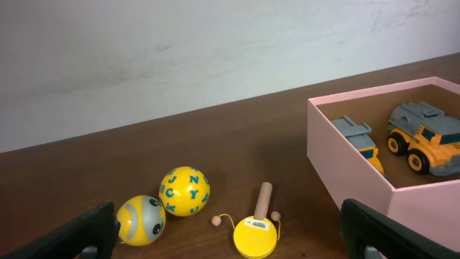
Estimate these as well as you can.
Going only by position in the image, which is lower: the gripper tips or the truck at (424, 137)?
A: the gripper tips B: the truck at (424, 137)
A
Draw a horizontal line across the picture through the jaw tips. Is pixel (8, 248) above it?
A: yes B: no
B
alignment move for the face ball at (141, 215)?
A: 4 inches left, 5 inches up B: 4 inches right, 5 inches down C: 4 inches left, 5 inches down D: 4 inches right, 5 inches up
C
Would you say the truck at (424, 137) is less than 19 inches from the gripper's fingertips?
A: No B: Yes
B
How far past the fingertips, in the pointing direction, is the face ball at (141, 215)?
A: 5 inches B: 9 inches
A
